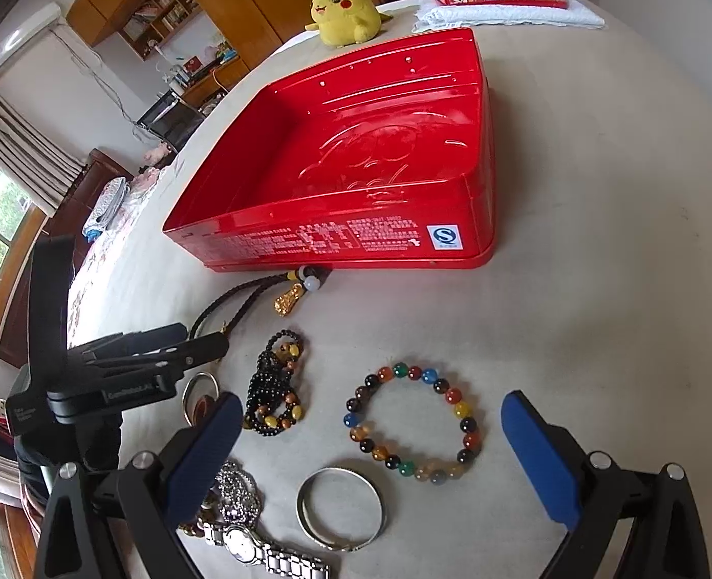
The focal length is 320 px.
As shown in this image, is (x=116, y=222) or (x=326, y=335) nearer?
(x=326, y=335)

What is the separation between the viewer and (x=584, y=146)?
17.2 cm

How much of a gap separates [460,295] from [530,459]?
0.103 meters

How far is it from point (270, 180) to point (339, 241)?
0.595 feet

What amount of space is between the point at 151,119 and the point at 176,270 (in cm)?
231.6

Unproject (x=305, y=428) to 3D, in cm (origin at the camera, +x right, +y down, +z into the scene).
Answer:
(-3.0, 7.9, 16.6)

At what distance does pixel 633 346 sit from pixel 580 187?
0.360ft

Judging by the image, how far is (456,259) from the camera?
163mm

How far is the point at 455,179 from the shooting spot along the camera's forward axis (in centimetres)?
11.6

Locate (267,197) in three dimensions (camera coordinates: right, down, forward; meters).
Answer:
(-0.089, -0.093, 0.297)

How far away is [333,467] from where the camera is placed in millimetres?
148

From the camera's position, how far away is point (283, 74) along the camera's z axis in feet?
1.791

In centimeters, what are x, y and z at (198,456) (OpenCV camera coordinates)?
(-4.6, 4.6, 7.2)

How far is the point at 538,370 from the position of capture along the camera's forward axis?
12.9 cm

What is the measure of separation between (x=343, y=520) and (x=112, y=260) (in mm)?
1945

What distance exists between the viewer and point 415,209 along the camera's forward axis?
138 mm

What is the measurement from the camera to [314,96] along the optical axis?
1.051 feet

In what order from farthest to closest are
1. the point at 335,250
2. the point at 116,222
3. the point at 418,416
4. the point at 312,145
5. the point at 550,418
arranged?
the point at 116,222 > the point at 312,145 > the point at 335,250 > the point at 418,416 > the point at 550,418

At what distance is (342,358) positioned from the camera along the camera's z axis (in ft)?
0.583

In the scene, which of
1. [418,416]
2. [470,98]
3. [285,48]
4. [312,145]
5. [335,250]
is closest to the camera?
[418,416]

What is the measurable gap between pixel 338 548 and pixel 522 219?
214 mm

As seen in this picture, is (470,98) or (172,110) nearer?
(470,98)

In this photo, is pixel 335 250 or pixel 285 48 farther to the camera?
pixel 285 48
